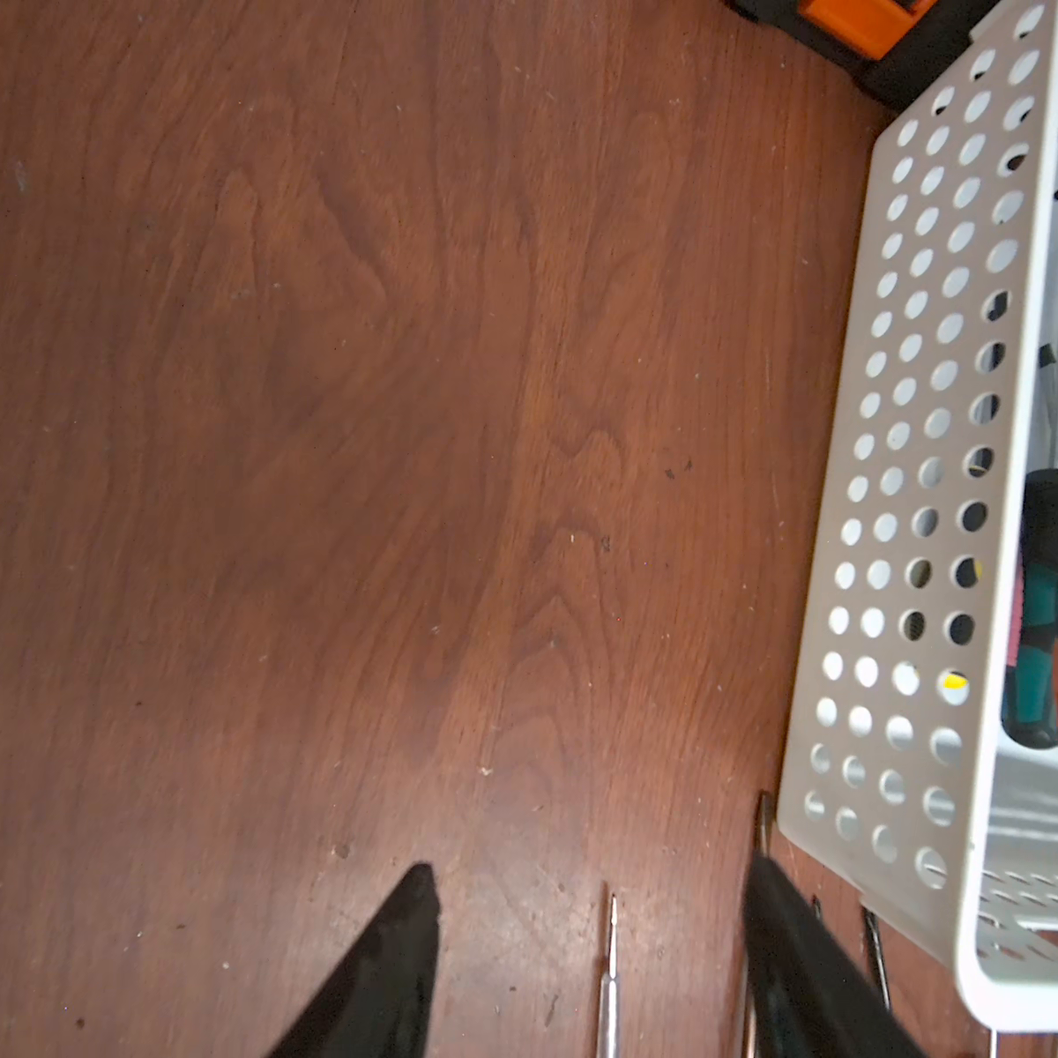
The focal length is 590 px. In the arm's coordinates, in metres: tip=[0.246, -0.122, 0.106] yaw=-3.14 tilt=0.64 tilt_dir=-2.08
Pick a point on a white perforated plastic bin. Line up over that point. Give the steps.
White perforated plastic bin: at (1007, 130)
Spot straight below the gripper: (482, 744)
Gap right in the image ~ 0.146 m
Gap up in the image ~ 0.177 m
Image right, in the arm's axes = (cos(yaw), sin(yaw)) = (cos(-3.14), sin(-3.14)) = (-1.000, -0.002)
Image up, in the arm's axes = (-sin(yaw), cos(yaw)) = (0.002, -1.000)
Move = gap right * image right + gap up * image up = 0.146 * (-1.000, -0.002) + 0.177 * (0.002, -1.000) = (-0.146, -0.177) m
Target = tip + move = (0.246, -0.122) + (-0.146, -0.177) = (0.100, -0.299) m
Length of the move = sqrt((-0.146)**2 + (-0.177)**2) = 0.229 m
Lined up before the move (within 0.02 m)? 0.229 >= 0.02, so no
